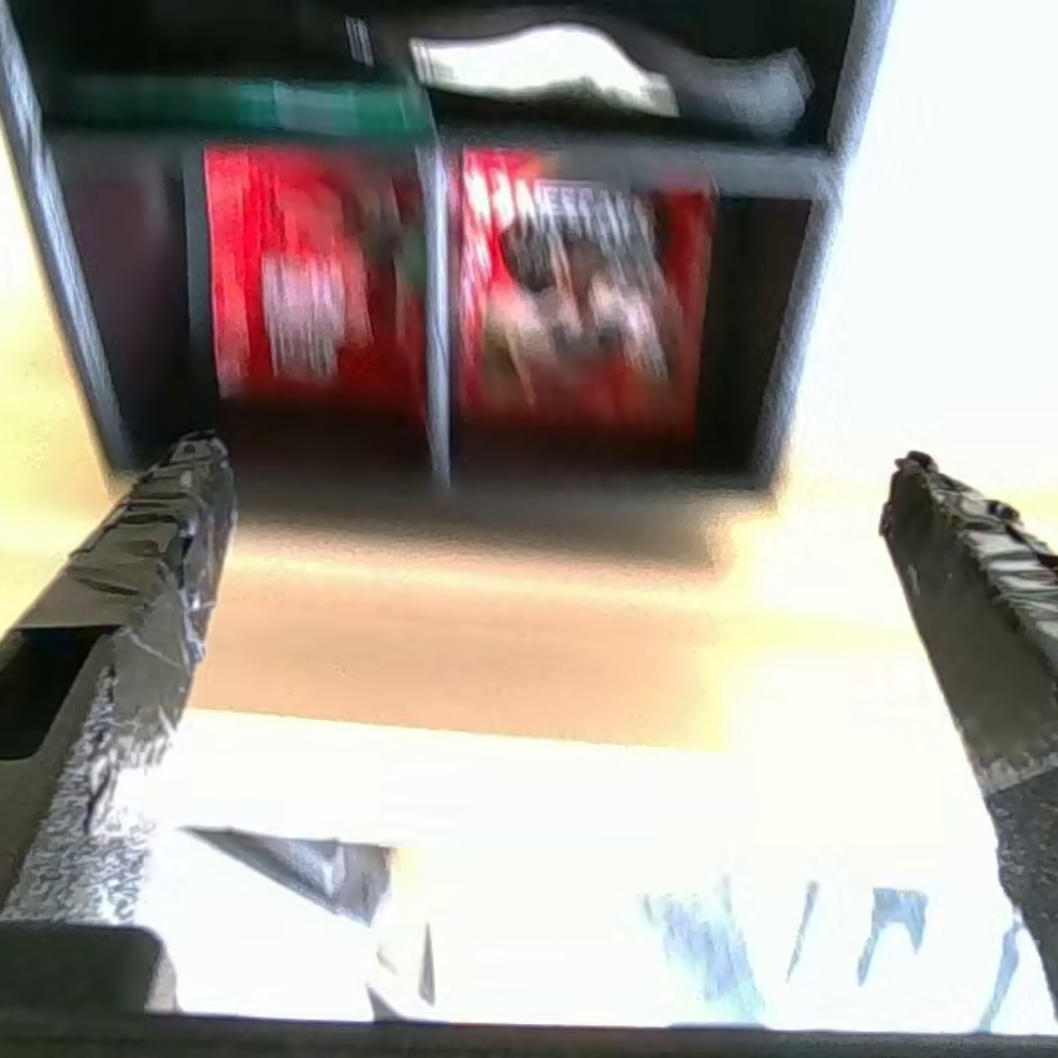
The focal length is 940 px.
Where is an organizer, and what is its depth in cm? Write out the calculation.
Position in the image: (110, 306)
Endpoints: (38, 249), (823, 249)
Size in the image = 823 - 38 = 785 px
True size ~ 16.7 cm
Distance = focal length * true size / size in the image = 940 * 16.7 / 785 = 20.0 cm
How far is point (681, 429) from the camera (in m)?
0.253
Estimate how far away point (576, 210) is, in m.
0.230
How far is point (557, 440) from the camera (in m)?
0.252
